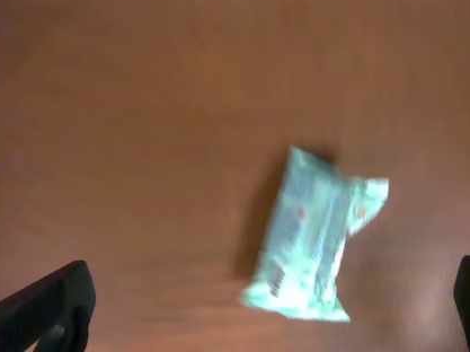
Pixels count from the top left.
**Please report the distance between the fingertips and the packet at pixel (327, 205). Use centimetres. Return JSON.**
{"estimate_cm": 19.3}

